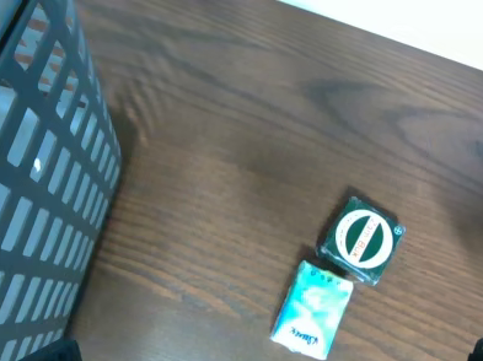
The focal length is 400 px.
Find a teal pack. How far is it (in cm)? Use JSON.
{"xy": [320, 292], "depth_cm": 35.5}
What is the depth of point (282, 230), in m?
0.398
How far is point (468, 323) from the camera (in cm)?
39.7
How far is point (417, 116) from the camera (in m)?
0.445
